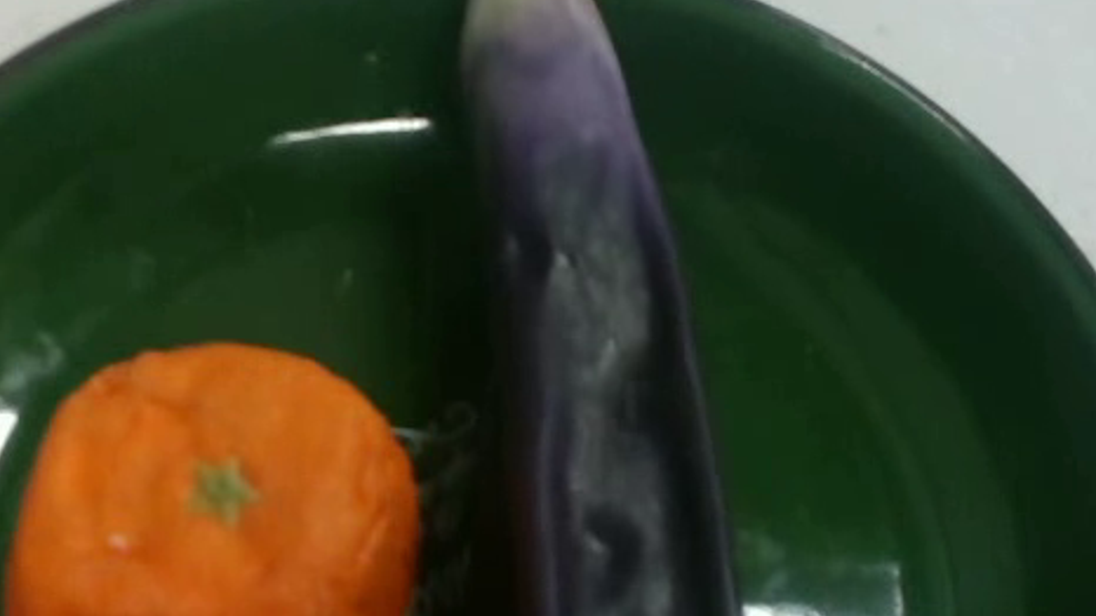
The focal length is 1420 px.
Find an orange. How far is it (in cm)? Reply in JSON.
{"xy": [215, 563], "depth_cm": 18.2}
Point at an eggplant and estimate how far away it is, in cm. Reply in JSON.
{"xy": [600, 504], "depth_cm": 19.7}
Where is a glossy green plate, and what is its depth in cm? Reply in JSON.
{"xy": [965, 433], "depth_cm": 24.1}
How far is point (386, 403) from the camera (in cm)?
24.6
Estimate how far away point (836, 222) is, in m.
0.26
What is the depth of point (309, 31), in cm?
25.3
